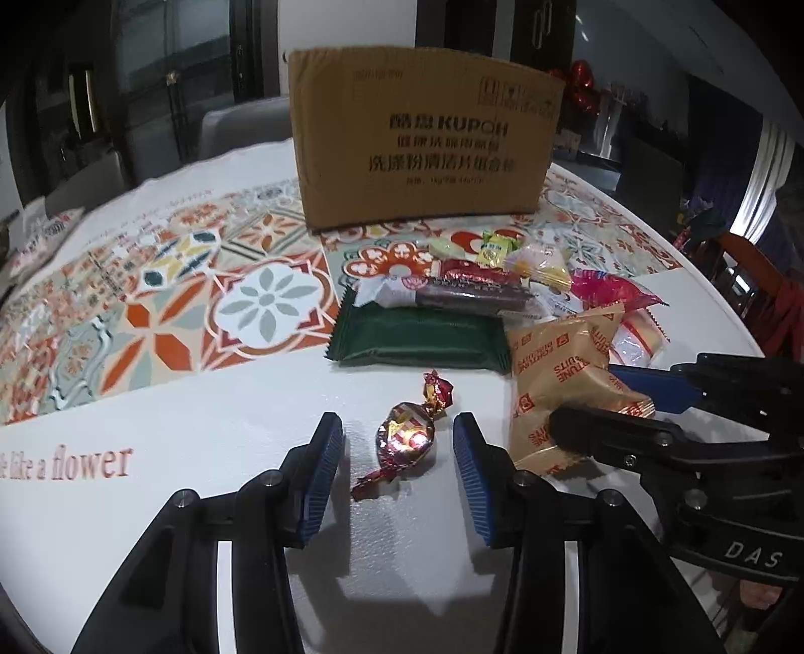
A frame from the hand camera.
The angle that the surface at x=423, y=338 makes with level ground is 9°.
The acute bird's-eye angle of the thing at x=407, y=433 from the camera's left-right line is 55°.
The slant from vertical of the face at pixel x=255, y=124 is 29°.
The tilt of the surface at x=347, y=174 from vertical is 1°.
